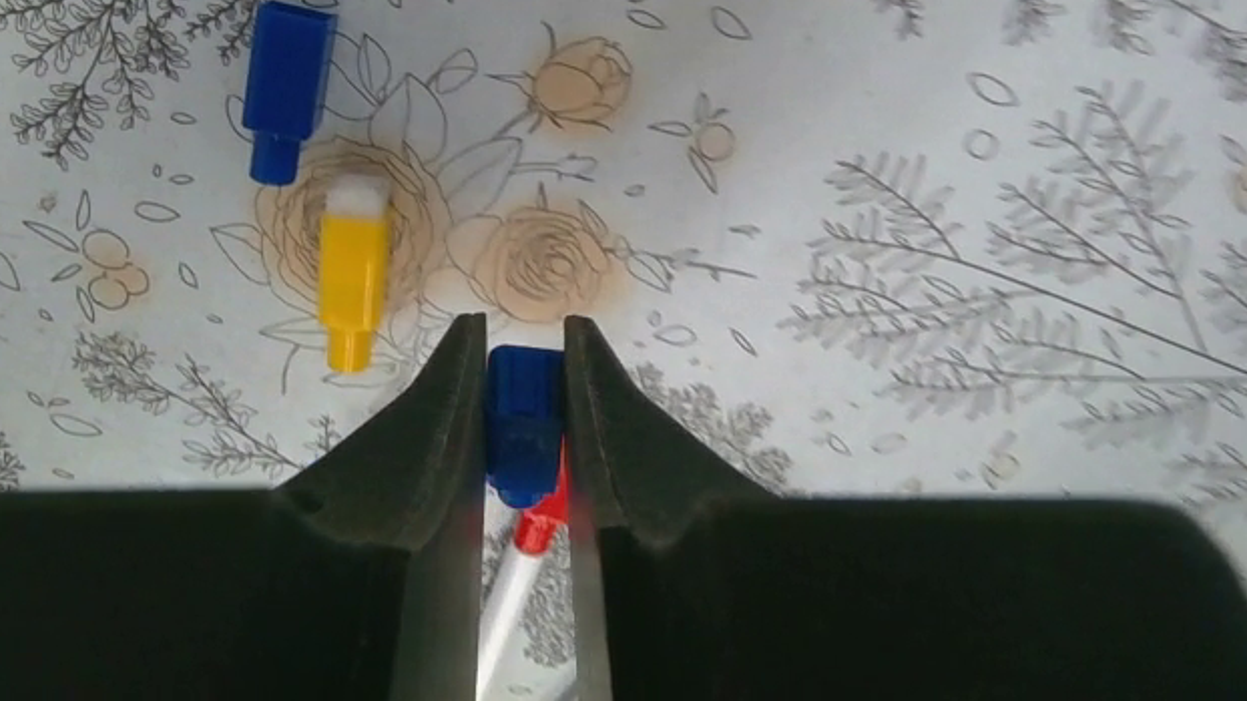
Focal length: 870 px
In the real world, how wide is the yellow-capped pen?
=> roughly 0.5 in
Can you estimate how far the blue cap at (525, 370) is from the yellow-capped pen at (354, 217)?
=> roughly 2.1 in
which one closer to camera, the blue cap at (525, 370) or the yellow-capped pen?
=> the blue cap
